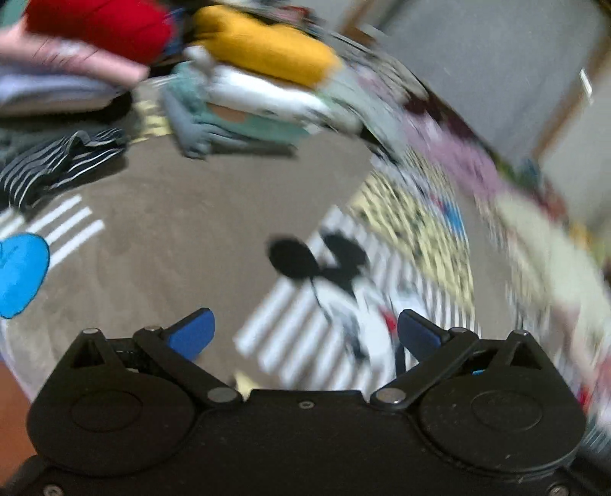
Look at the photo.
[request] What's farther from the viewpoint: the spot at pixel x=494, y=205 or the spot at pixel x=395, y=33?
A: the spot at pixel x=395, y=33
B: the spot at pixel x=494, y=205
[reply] A
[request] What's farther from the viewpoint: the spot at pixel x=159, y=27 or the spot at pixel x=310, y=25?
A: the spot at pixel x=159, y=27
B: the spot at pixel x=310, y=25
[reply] B
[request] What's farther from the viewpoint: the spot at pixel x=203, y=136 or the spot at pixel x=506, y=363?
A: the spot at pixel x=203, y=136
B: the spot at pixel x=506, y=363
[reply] A
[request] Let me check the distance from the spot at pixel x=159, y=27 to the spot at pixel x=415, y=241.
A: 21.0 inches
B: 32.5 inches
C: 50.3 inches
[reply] A
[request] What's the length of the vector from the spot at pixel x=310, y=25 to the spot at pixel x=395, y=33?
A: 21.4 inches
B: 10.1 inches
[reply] A
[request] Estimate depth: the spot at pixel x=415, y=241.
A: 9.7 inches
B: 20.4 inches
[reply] B
